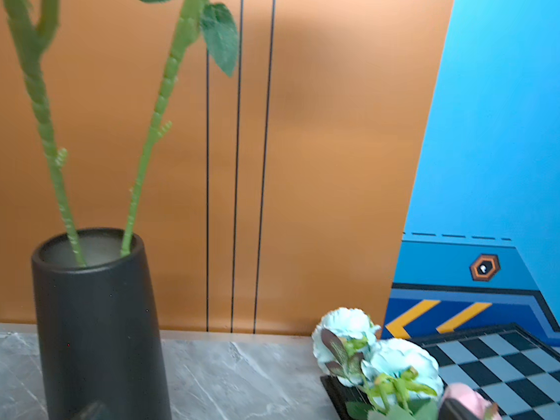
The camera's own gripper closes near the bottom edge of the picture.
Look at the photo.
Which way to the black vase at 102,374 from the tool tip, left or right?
Left.
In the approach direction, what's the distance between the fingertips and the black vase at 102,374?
4.0 in.
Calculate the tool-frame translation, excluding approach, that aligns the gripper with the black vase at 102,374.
Left: 4.7 in and down: 3.9 in.
